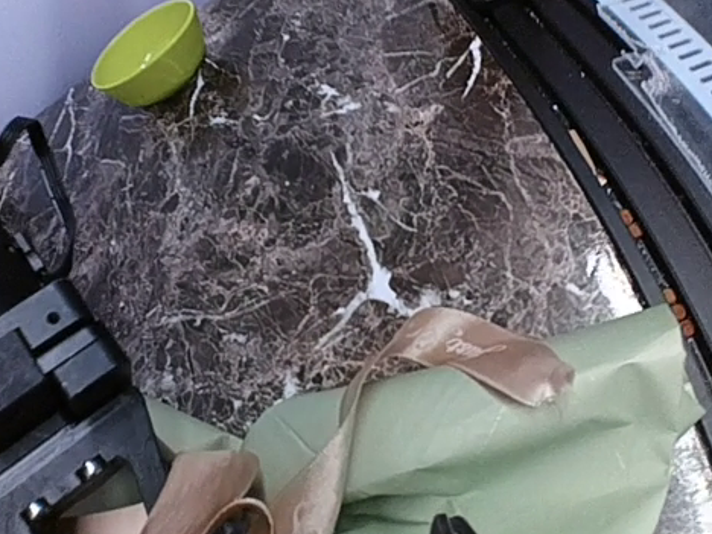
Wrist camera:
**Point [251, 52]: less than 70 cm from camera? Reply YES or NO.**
YES

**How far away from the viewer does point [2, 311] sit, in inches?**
5.0 in

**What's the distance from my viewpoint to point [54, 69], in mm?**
581 mm

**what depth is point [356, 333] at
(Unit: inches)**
9.9 in

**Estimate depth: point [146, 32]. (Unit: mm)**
437 mm

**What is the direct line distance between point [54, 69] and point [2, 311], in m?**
0.611 m

